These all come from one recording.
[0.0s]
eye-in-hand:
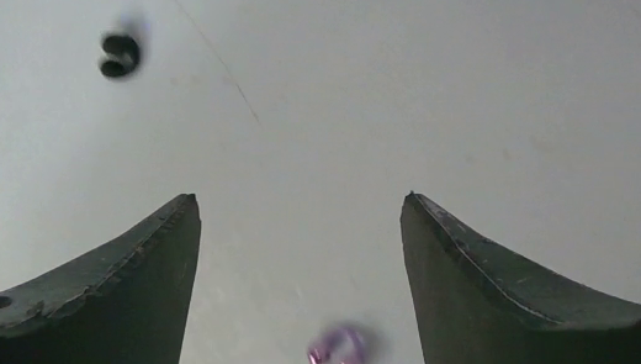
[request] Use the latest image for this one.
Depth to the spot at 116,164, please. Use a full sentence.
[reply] Judging by eye, the spot at 116,164 is 0.313 meters from the camera.
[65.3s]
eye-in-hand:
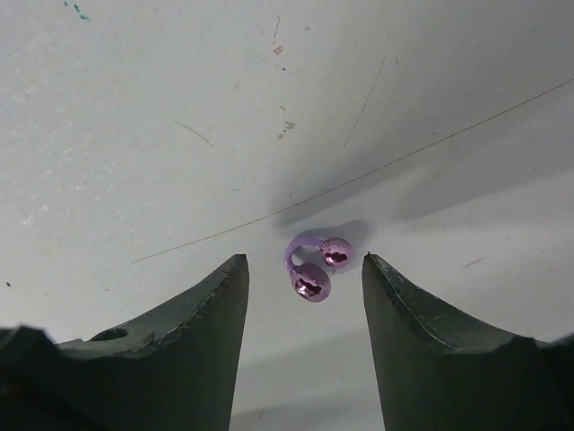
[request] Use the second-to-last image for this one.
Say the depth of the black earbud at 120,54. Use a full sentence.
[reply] The depth of the black earbud at 120,54 is 0.290 meters.
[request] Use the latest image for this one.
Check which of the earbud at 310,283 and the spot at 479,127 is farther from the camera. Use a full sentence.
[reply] From the camera's viewpoint, the farther of the earbud at 310,283 and the spot at 479,127 is the earbud at 310,283.
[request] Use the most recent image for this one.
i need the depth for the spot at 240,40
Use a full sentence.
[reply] The range from the camera to the spot at 240,40 is 0.117 meters.
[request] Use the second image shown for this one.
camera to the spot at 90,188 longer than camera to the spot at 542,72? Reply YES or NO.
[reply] YES
